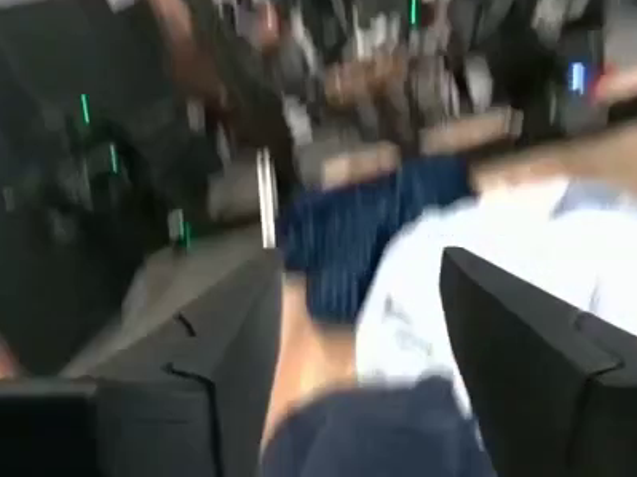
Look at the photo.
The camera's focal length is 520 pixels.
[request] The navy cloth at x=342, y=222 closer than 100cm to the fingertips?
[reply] Yep.
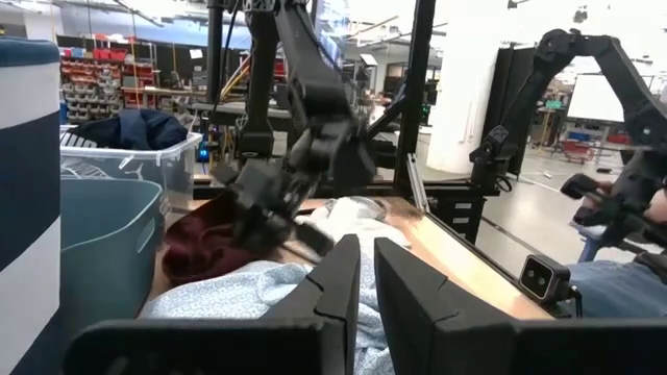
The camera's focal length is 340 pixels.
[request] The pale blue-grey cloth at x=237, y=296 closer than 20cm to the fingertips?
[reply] Nope.
